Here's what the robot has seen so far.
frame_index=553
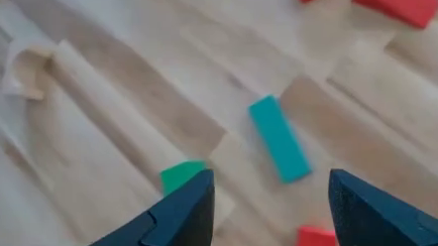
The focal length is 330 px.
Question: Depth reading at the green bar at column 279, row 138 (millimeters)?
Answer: Approx. 275mm.

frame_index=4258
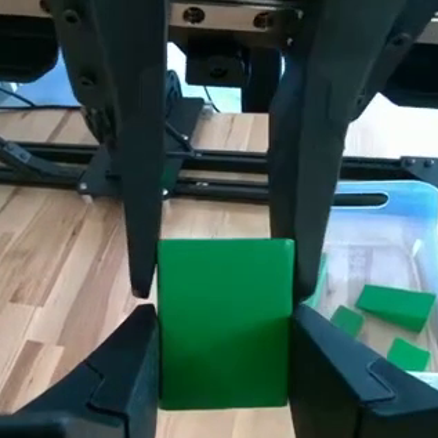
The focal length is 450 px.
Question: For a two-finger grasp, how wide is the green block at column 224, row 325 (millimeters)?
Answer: Approx. 28mm.

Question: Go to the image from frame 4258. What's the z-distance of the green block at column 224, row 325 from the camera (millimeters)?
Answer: Approx. 97mm.

